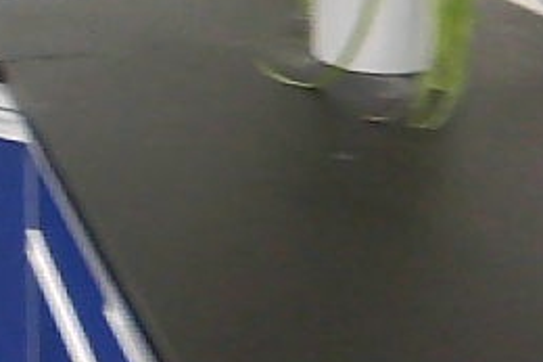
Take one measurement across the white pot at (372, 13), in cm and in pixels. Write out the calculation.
True size ≈ 13.1 cm
Edge pixels: (314, 9), (432, 18)
Size in the image = √((432 - 314)² + (18 - 9)²) = 118 px
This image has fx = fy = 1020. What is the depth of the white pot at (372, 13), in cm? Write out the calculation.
Distance from the camera = focal length · true size / size in the image = 1020 · 13.1 / 118 = 113.2 cm
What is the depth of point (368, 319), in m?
0.68
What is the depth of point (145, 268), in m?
0.73
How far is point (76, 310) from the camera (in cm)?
103.0
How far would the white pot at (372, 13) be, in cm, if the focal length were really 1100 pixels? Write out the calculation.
Distance from the camera = focal length · true size / size in the image = 1100 · 13.1 / 118 = 122.1 cm
